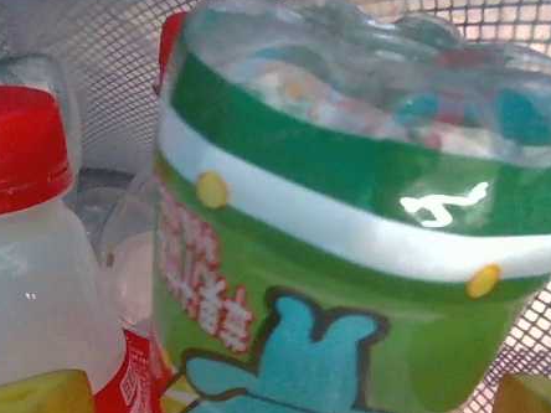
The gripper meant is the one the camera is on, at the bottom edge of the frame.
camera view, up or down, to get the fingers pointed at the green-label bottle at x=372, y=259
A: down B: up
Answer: B
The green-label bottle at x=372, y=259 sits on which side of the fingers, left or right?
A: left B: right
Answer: B
